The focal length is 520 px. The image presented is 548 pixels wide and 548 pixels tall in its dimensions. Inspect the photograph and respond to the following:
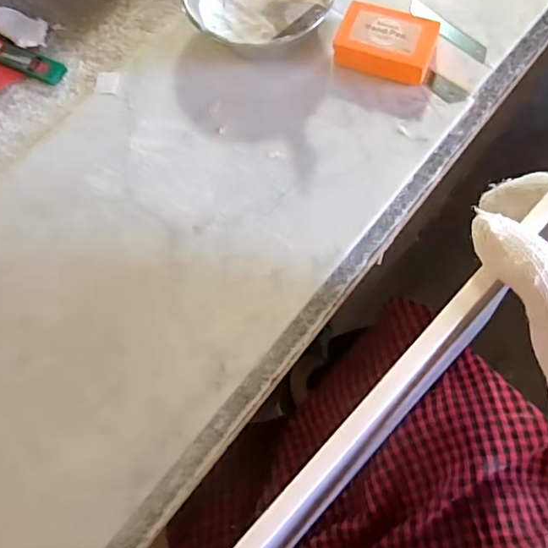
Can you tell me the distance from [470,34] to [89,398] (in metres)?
0.494

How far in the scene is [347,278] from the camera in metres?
0.456

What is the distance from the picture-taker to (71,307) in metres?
0.468

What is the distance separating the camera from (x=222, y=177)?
0.486 metres

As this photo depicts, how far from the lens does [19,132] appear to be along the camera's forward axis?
1.755ft

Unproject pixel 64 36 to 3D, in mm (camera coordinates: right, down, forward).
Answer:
(-217, -254, 566)

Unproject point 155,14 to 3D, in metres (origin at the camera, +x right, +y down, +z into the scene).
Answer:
(-0.125, -0.282, 0.563)

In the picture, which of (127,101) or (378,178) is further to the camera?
(127,101)

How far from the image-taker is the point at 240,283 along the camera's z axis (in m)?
0.454

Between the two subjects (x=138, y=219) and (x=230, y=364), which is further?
(x=138, y=219)

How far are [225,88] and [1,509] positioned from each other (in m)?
0.401

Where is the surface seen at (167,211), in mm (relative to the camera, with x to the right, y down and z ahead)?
(-93, -58, 479)

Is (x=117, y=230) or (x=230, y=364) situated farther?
(x=117, y=230)

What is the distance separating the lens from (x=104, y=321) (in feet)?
1.512

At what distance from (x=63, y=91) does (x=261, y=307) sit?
0.309 metres

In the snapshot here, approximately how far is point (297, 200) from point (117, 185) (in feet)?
0.546

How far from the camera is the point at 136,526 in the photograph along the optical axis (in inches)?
16.51

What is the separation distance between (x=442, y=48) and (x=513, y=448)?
39.2cm

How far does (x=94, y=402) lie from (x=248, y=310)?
0.138m

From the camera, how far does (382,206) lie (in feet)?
1.508

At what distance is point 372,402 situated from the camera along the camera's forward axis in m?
0.250
